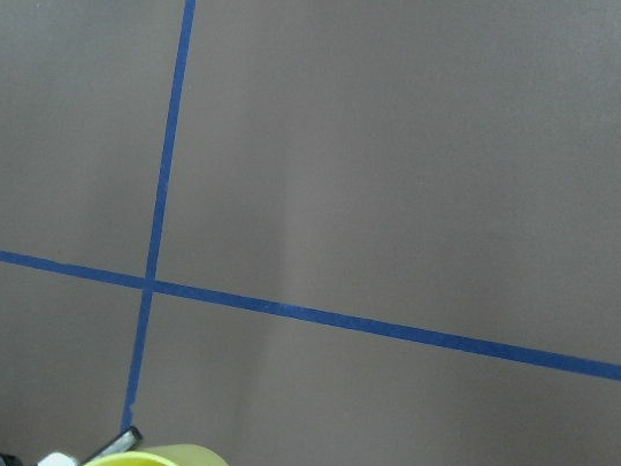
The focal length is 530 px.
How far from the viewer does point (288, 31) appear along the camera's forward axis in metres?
0.43

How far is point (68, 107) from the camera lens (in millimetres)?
486

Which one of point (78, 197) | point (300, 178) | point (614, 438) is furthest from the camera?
point (78, 197)

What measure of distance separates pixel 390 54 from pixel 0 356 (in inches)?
17.26

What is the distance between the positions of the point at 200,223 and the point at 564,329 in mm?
279

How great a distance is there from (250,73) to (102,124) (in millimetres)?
147

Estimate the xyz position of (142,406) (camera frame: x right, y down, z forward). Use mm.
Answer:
(-140, 144, 439)

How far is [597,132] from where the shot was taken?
355 millimetres

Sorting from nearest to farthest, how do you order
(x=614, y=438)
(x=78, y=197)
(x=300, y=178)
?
1. (x=614, y=438)
2. (x=300, y=178)
3. (x=78, y=197)

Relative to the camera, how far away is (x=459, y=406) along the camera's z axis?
0.37m

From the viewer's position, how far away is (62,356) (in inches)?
18.38

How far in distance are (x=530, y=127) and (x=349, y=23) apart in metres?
0.16

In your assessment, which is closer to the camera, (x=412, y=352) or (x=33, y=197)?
(x=412, y=352)

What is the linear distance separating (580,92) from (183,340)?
0.35 metres

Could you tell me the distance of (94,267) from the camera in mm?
464

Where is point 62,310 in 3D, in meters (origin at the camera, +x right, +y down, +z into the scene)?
(-0.222, 0.069, 0.471)

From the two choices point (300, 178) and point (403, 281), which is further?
point (300, 178)

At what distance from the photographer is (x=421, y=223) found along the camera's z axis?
0.38 meters

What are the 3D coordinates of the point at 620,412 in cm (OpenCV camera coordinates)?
(19.6, 11.3, 34.0)

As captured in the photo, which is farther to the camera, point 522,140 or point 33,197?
point 33,197

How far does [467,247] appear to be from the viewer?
1.225ft

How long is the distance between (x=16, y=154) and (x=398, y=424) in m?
0.42

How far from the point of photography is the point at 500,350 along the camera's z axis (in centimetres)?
36.2
